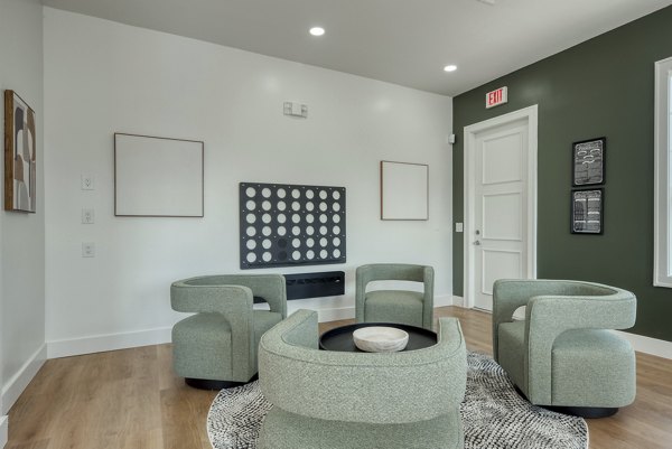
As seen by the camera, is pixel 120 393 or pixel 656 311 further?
pixel 656 311

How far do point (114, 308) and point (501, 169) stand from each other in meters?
4.32

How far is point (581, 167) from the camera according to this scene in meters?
3.62

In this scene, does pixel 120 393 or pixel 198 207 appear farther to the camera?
pixel 198 207

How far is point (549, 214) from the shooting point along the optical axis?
392 cm

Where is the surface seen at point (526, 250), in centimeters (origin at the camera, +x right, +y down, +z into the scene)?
(211, 28, 415)

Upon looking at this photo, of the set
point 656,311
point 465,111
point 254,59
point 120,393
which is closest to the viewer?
point 120,393

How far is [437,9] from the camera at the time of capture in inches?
120

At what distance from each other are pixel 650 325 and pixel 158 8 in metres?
4.83

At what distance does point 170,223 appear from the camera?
3482mm

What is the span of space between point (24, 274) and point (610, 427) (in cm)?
369

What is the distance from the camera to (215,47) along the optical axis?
3.66 m

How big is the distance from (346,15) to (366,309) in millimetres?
2528

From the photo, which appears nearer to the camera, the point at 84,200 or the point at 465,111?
the point at 84,200

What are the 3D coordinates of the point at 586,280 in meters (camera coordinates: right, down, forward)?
(2.38, 0.53, 3.57)

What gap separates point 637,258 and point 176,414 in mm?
3729

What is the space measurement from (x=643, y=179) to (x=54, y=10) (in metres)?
5.08

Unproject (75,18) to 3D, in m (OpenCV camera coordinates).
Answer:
(-2.17, -1.72, 3.14)

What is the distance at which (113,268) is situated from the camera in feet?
10.7

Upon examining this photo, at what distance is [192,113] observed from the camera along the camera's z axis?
140 inches

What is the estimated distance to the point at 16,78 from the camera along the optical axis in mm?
2457

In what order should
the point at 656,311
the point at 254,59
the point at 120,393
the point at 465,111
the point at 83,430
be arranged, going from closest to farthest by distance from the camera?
the point at 83,430 → the point at 120,393 → the point at 656,311 → the point at 254,59 → the point at 465,111

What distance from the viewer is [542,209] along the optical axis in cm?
398
